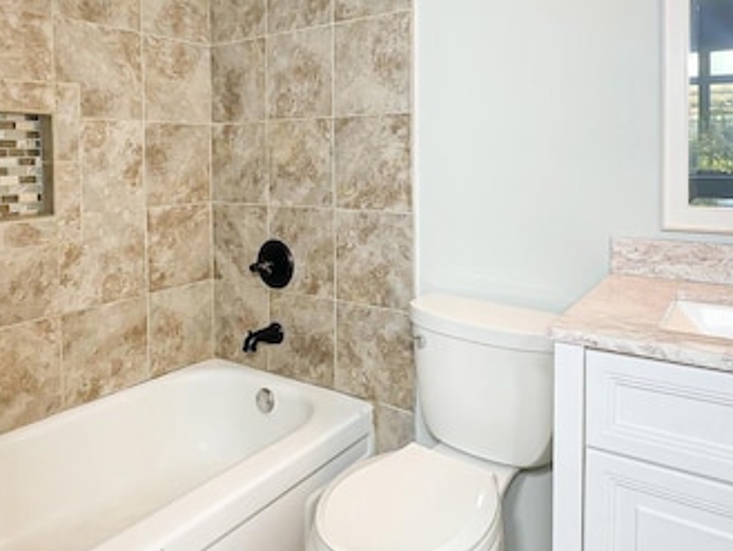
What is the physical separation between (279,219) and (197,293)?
0.48m

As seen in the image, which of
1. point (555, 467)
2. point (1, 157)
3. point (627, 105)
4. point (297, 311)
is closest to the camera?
point (555, 467)

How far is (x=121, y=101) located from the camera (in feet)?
6.12

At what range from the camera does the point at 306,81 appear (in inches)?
73.2

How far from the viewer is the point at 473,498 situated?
139 cm

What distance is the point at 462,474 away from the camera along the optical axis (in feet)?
4.84

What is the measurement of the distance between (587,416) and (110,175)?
5.22 feet

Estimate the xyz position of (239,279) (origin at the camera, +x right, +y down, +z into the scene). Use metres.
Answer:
(-0.48, 0.00, 2.23)

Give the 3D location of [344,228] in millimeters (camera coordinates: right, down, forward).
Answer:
(-74, -171, 1900)

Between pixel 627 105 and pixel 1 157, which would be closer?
pixel 627 105

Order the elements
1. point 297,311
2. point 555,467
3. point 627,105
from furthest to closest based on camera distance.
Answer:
point 297,311 > point 627,105 > point 555,467

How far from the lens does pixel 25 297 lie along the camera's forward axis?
176cm

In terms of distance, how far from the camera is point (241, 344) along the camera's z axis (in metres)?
2.29

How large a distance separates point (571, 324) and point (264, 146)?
1306 millimetres

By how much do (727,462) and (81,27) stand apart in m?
1.98

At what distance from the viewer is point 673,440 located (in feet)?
3.45

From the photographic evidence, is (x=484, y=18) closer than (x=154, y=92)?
Yes

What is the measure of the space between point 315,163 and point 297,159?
8 centimetres

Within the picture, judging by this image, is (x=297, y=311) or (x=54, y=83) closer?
(x=54, y=83)

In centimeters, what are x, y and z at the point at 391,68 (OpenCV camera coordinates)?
(8, -65, 169)

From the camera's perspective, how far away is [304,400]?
202 cm

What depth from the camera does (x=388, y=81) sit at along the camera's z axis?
1702 mm

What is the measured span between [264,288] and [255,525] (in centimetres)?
83
